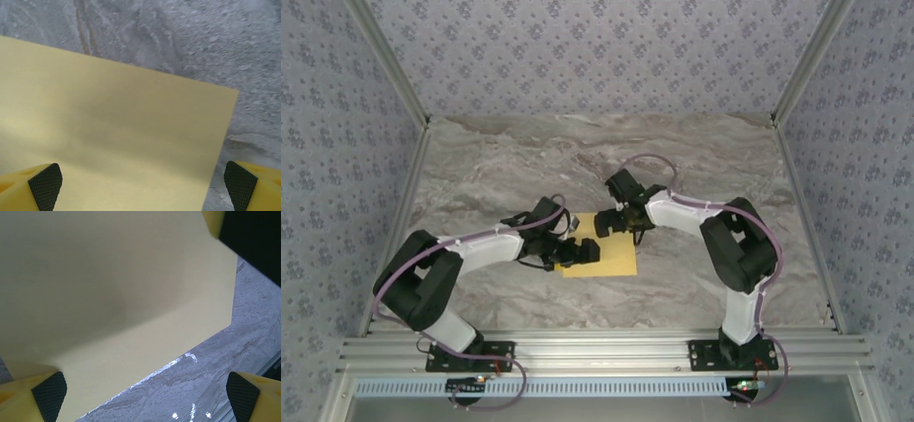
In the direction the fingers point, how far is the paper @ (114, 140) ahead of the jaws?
around 0.7 inches
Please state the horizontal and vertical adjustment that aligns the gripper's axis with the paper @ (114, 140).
left by 0.7 inches, up by 0.2 inches
